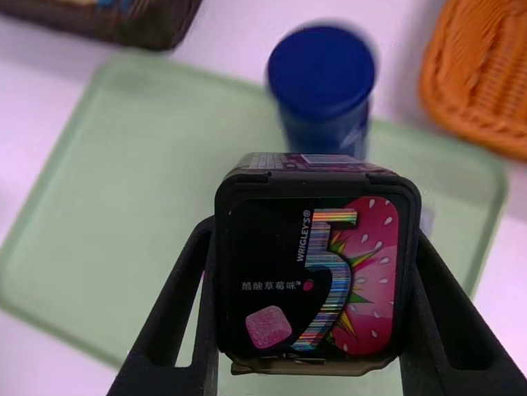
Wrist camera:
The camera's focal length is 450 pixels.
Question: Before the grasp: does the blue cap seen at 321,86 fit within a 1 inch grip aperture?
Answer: nope

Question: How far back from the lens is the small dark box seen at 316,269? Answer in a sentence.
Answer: The small dark box seen at 316,269 appears at a camera distance of 10.0 centimeters.

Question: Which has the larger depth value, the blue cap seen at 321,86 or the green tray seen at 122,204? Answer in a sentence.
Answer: Seen from the camera, of the blue cap seen at 321,86 and the green tray seen at 122,204 the further one is the green tray.

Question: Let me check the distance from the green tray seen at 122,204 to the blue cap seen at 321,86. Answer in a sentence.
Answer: A string stretched from the green tray seen at 122,204 to the blue cap seen at 321,86 would measure 25.6 centimeters.

